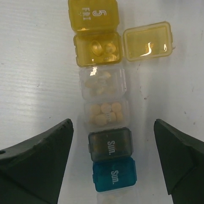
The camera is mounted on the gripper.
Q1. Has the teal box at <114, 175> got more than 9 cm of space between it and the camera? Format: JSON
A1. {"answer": true}

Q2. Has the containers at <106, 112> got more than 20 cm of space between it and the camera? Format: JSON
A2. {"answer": false}

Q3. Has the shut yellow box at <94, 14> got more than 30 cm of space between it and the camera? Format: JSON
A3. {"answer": false}

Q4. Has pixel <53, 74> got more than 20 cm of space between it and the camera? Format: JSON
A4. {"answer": false}

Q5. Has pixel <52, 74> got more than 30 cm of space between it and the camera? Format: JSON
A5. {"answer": false}

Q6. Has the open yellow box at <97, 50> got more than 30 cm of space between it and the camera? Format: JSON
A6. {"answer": false}

